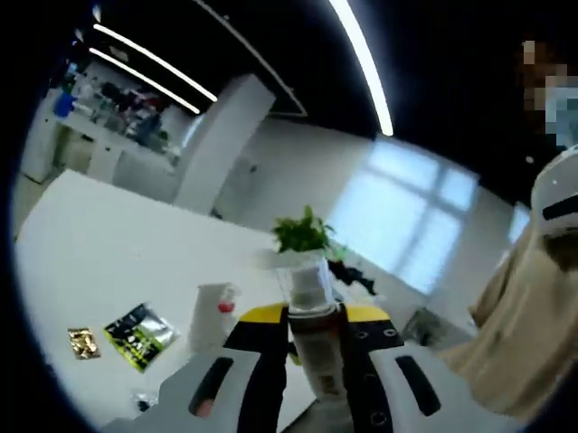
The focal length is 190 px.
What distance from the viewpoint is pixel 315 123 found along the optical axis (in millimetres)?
3055

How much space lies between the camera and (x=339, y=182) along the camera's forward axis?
2579 millimetres

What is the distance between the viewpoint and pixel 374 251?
2.140m

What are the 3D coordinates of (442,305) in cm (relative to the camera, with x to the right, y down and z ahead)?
(174.9, 102.6, 150.6)

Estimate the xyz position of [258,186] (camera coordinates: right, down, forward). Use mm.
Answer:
(-538, -518, 3299)

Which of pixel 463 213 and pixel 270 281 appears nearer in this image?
pixel 270 281

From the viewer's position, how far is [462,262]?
4.900 ft

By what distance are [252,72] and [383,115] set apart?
6.484 feet

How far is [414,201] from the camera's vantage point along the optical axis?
6.548 feet

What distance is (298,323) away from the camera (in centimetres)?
9.6

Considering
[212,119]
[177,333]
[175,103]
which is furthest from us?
[175,103]

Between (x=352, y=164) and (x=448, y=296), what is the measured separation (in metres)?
2.182

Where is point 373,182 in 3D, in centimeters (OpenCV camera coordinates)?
(110.0, -46.1, 233.6)

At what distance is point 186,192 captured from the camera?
2.572 m

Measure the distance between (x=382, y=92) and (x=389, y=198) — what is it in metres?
1.299

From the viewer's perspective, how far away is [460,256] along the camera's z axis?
152.5 centimetres

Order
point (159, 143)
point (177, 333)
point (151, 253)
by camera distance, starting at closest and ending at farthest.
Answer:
point (177, 333) < point (151, 253) < point (159, 143)

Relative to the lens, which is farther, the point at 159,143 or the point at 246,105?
the point at 159,143

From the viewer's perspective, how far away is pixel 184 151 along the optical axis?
8.512 ft

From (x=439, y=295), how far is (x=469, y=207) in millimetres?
1143

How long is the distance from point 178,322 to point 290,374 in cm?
29.9

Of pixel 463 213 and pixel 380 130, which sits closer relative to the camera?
pixel 463 213

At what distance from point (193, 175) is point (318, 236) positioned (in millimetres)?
2264
